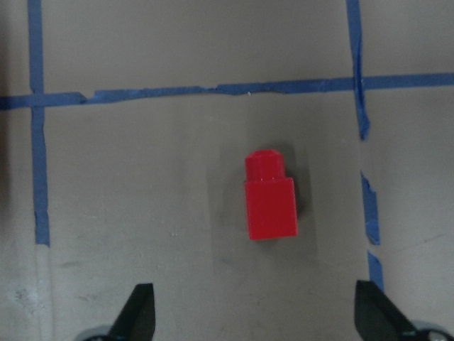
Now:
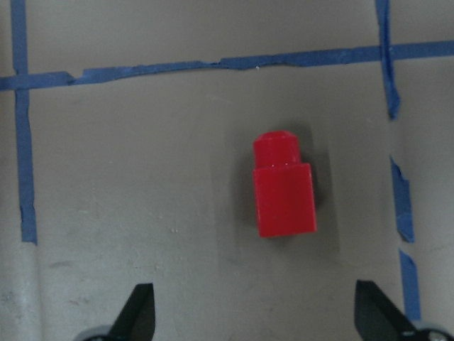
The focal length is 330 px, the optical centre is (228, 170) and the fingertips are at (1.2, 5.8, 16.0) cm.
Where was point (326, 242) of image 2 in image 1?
[306, 244]
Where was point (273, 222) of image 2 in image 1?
[261, 228]
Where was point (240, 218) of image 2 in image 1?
[232, 223]
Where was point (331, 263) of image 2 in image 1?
[310, 263]
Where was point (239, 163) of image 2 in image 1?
[232, 176]
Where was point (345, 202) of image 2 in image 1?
[322, 210]
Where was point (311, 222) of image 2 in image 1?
[293, 228]
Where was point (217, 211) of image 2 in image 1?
[212, 217]
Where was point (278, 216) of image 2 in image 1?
[265, 222]
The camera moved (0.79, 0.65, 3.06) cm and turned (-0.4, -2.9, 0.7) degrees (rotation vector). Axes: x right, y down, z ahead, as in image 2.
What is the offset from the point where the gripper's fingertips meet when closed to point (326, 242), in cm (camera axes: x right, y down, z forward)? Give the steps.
Same point in image 1: (306, 244)
Lens distortion: small
Corrected for the turn = (306, 244) rotated by (0.4, 2.9, -0.7) degrees = (325, 241)
Parallax in x = 325 - 326 = -1 px, too small to triangulate
Depth: about 20.6 cm
Right of the camera = (x - centre x) * depth / focal length = (326 - 228) * 20.6 / 330 = 6.1 cm
Down from the camera = (y - centre y) * depth / focal length = (242 - 170) * 20.6 / 330 = 4.5 cm
From the fingertips = (right, down, depth) - fingertips = (6.1, 4.5, 20.6) - (1.2, 5.8, 16.0) = (4.9, -1.3, 4.6) cm
Between the fingers? no
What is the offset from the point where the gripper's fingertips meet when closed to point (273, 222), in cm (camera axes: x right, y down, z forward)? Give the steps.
Same point in image 1: (261, 228)
Lens distortion: small
Corrected for the turn = (261, 228) rotated by (0.4, 2.9, -0.7) degrees = (279, 225)
Parallax in x = 279 - 273 = 6 px, too small to triangulate
Depth: about 17.5 cm
Right of the camera = (x - centre x) * depth / focal length = (273 - 228) * 17.5 / 330 = 2.4 cm
Down from the camera = (y - centre y) * depth / focal length = (222 - 170) * 17.5 / 330 = 2.8 cm
From the fingertips = (right, down, depth) - fingertips = (2.4, 2.8, 17.5) - (1.2, 5.8, 16.0) = (1.2, -3.0, 1.5) cm
Between the fingers? no
